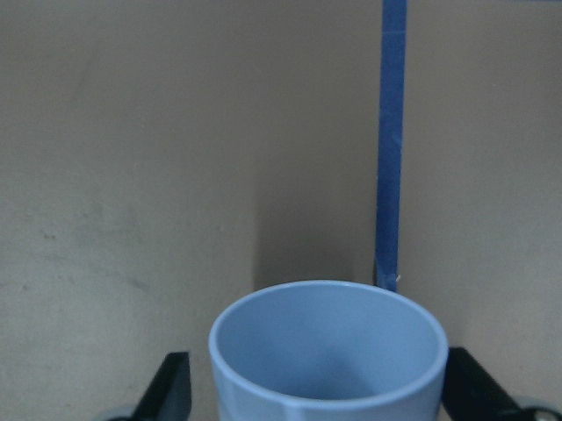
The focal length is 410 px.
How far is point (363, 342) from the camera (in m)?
0.169
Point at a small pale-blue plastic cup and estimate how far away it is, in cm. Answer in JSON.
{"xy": [303, 350], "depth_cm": 16.9}
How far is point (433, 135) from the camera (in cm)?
16.9
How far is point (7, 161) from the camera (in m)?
0.166
